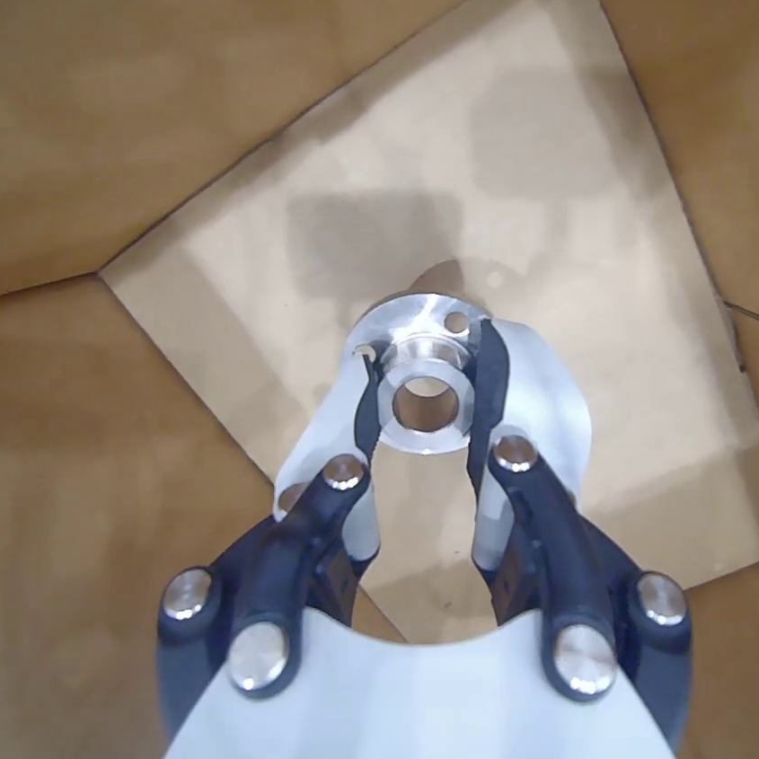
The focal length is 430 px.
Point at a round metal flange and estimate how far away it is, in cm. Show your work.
Location: (423, 339)
Endpoints: (399, 449), (419, 294)
Apparent span = √((419 - 399)² + (449 - 294)²) = 156 px
Actual span ≈ 4.8 cm
Distance from the camera = focal length × actual span / apparent span = 430 × 4.8 / 156 = 13.2 cm
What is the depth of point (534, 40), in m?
0.136
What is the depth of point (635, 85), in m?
0.139
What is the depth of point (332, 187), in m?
0.159
